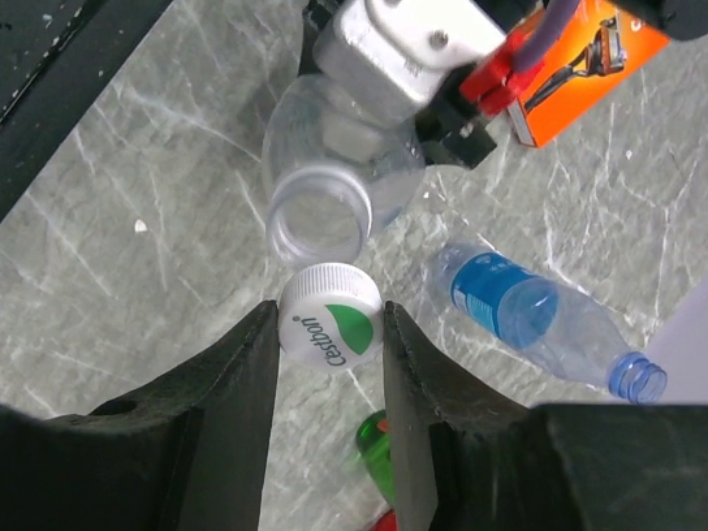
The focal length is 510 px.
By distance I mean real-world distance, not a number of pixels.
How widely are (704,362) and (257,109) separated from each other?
642 millimetres

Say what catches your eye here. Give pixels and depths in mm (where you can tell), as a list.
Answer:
- white bottle cap (332, 316): 141 mm
- clear wide-mouthed bottle (336, 176)
- green bottle (376, 450): 508 mm

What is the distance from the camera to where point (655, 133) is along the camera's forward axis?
0.561 meters

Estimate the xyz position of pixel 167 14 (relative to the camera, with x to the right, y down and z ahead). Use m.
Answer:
(-0.123, -0.165, 0.328)

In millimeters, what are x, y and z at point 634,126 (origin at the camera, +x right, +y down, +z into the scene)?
(300, -149, 544)

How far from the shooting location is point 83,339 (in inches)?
15.14

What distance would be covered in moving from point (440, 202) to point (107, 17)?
30.1 cm

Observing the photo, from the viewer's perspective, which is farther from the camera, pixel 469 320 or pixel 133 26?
pixel 469 320

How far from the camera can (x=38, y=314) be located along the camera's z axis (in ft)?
1.196

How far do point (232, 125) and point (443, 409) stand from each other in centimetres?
33.8

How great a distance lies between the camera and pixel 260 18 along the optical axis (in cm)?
35.3

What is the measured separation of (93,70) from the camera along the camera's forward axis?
32.6 centimetres

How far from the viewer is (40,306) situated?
1.192 ft

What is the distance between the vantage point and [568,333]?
0.363m

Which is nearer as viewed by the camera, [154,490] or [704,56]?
[154,490]

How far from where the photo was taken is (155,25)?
0.328 metres

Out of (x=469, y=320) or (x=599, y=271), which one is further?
(x=599, y=271)

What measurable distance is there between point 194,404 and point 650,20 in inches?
8.03
